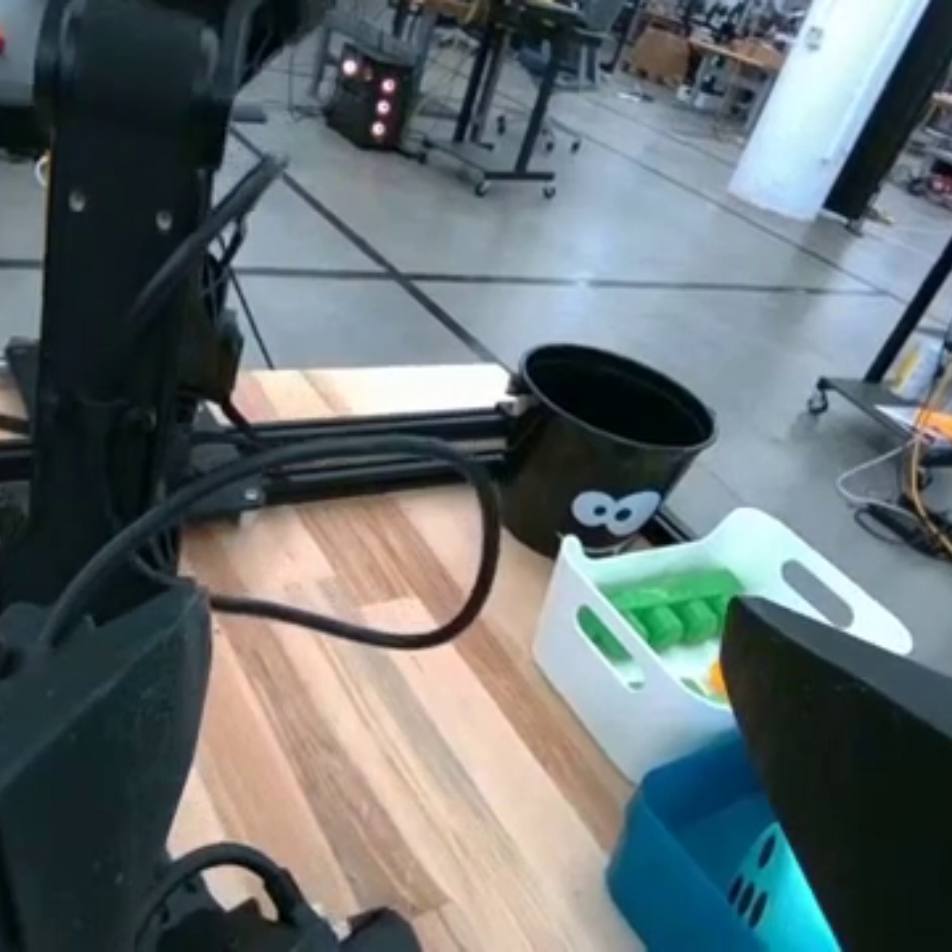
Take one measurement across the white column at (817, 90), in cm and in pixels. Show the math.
True span ≈ 58.4 cm
Edge pixels: (780, 72), (865, 115)
Span in the image = √((865 − 780)² + (115 − 72)²) = 95 px
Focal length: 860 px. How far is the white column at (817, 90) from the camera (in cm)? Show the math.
Depth = focal length × true span ÷ span in the image = 860 × 58.4 ÷ 95 = 528.7 cm
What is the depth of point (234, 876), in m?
0.366
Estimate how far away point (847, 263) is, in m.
5.535
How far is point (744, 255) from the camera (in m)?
5.183
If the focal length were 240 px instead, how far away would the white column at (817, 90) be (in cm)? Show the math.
Depth = focal length × true span ÷ span in the image = 240 × 58.4 ÷ 95 = 147.5 cm
